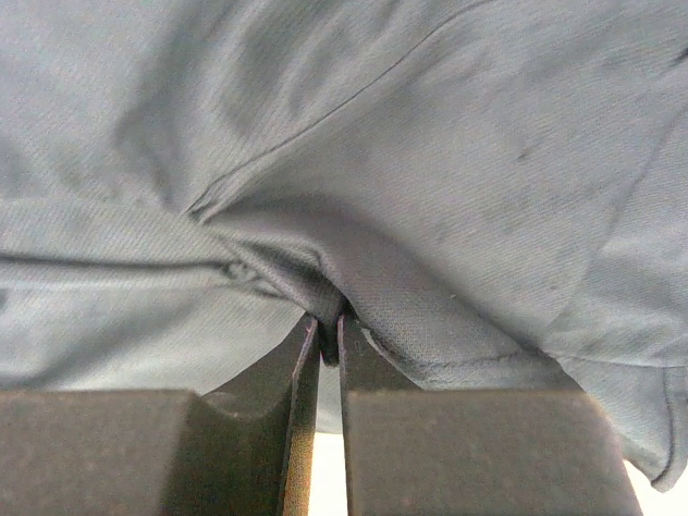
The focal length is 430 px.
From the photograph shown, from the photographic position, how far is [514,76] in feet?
0.43

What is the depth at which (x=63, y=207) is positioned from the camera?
0.17m

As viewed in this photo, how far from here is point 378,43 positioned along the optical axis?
0.410 ft

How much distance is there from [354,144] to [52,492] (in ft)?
0.44

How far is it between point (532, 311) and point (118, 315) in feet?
0.58

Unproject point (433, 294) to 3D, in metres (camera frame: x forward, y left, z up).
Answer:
(0.167, -0.035, -0.014)

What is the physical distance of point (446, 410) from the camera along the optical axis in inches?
1.29

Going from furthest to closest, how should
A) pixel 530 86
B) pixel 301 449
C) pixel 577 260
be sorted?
pixel 577 260, pixel 530 86, pixel 301 449

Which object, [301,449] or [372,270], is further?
[372,270]

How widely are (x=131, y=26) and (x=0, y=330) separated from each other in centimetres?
15.9

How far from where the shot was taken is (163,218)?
0.539 ft

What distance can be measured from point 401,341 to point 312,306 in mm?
35

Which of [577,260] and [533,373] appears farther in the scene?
[533,373]

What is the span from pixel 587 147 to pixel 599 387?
107 millimetres

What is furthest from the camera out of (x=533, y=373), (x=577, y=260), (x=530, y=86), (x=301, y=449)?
(x=533, y=373)

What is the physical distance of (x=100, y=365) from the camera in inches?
8.21

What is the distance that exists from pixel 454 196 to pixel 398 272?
0.04 m

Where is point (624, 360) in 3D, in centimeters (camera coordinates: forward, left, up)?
(18.0, -12.0, -4.4)

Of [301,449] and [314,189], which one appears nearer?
[301,449]

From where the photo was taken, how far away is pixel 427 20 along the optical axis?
0.392 feet

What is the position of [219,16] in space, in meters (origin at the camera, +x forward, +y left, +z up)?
(0.125, 0.037, 0.071)

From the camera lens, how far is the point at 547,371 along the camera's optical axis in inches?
7.14

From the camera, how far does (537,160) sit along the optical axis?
0.474 feet
